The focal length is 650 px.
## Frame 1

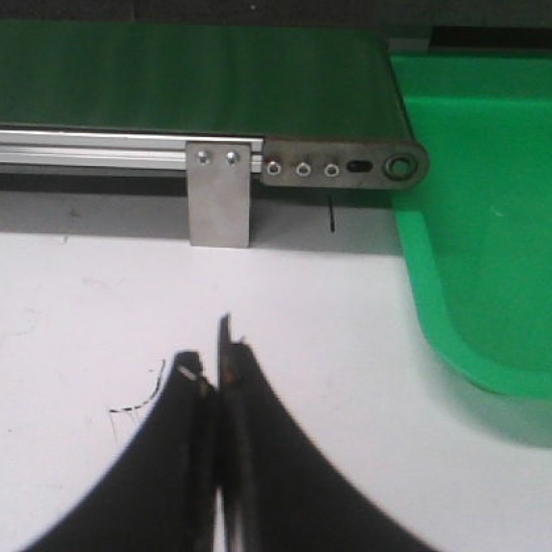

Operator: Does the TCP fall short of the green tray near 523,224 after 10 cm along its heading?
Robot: Yep
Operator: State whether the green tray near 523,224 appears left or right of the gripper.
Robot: From what I can see, right.
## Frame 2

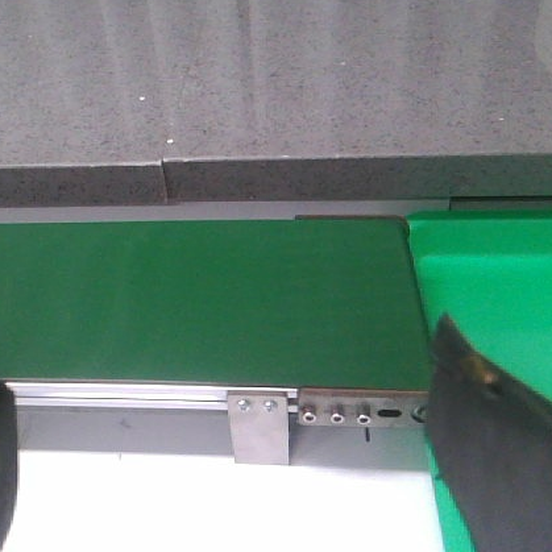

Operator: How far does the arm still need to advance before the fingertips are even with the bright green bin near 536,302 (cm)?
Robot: 33.3 cm in the pointing direction.
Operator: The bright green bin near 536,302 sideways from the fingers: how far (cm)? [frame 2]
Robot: About 24.0 cm right.
